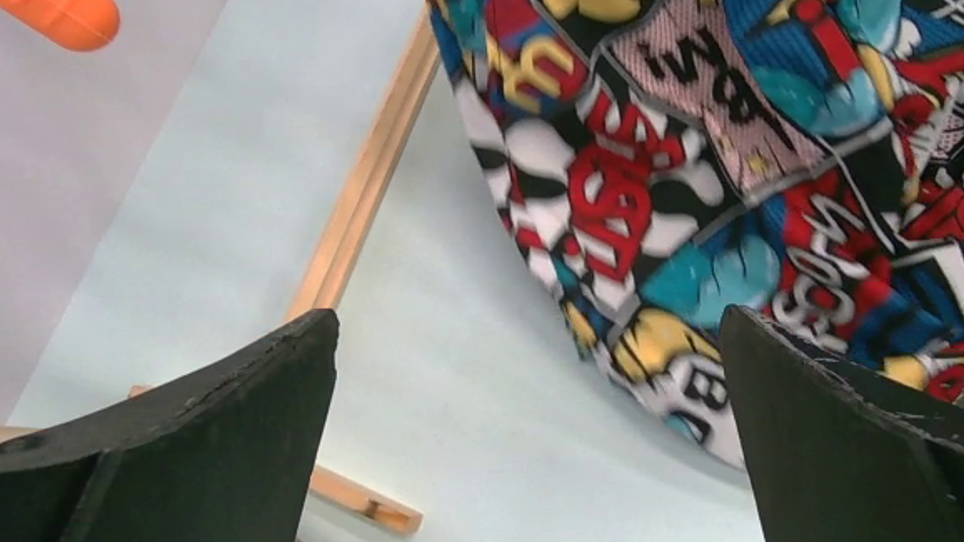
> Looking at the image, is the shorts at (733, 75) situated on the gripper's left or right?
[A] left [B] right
[B] right
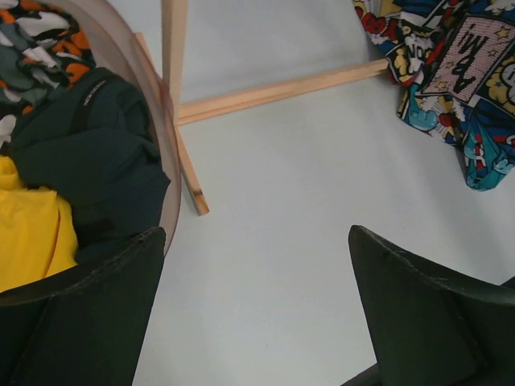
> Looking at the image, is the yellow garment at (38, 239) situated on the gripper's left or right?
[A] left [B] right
[A] left
